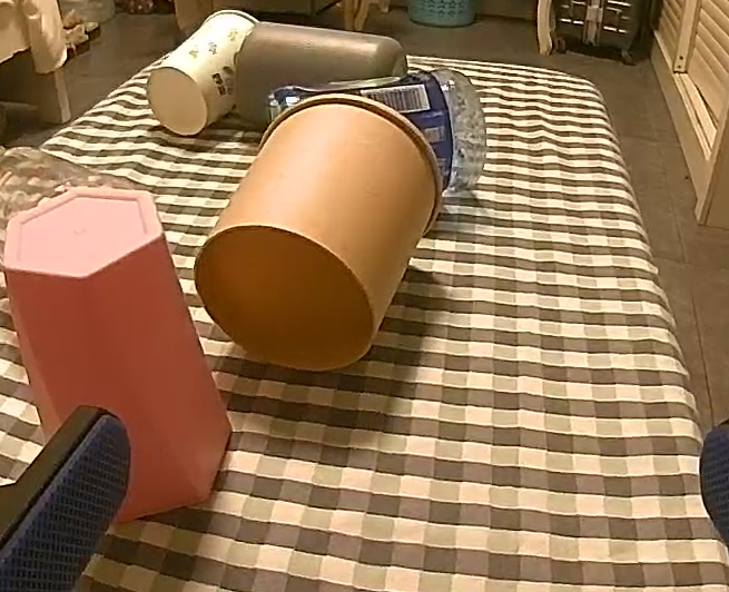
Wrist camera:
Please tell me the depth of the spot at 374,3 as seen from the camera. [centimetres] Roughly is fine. 248 cm
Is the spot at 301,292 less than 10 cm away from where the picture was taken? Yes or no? no
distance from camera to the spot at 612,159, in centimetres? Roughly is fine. 43 cm
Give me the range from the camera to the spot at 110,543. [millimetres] 206 mm
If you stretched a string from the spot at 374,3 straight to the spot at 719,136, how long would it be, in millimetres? 1642 mm
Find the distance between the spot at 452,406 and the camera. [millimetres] 259 mm
